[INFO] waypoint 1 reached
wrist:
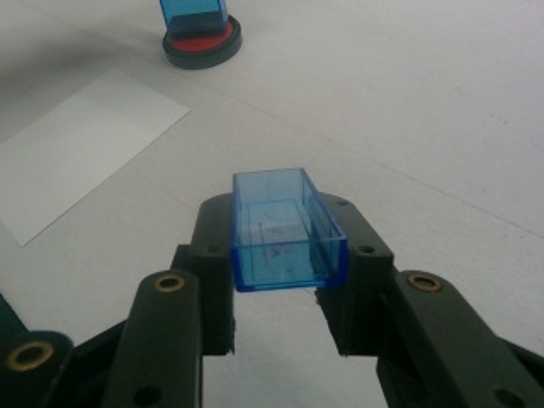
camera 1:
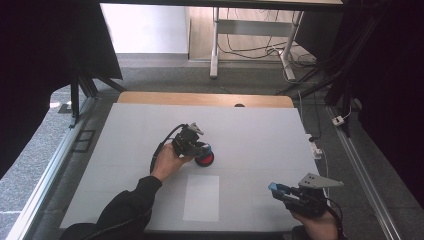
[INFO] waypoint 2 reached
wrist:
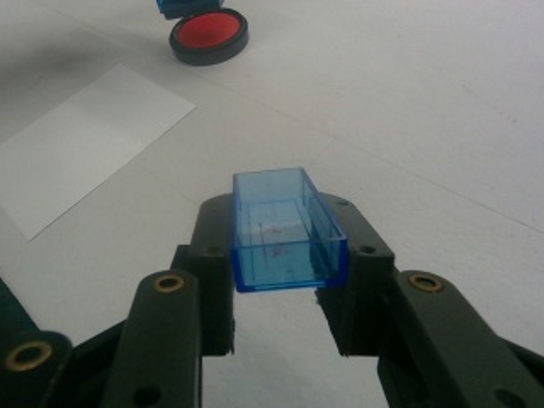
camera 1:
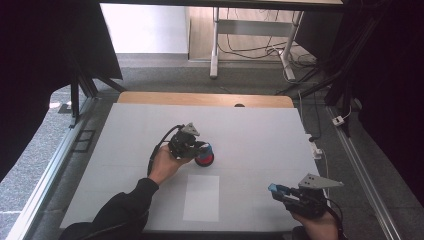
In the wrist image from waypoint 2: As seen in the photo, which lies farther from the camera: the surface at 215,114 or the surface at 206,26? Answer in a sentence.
When the surface at 215,114 and the surface at 206,26 are compared by camera distance, the farther is the surface at 206,26.

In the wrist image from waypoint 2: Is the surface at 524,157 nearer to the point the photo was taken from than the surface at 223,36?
Yes

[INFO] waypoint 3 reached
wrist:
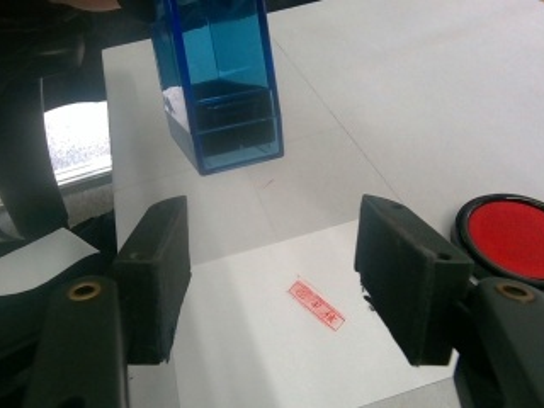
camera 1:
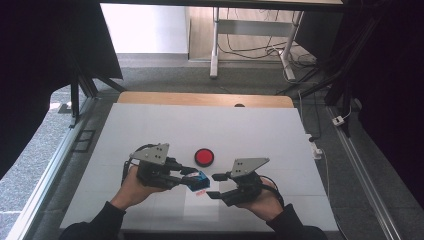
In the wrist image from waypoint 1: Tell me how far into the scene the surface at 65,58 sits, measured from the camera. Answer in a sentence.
Measured from the camera, the surface at 65,58 is 335 mm away.

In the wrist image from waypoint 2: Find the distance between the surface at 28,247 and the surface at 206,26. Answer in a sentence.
The straight-line distance between the surface at 28,247 and the surface at 206,26 is 228 mm.

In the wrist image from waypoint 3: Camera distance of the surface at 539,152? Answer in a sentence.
The distance from the camera to the surface at 539,152 is 290 mm.

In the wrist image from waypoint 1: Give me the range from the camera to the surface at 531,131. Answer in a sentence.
The range from the camera to the surface at 531,131 is 232 mm.

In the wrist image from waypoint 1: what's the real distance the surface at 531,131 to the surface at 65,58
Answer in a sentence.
Between the surface at 531,131 and the surface at 65,58, the distance is 378 mm.

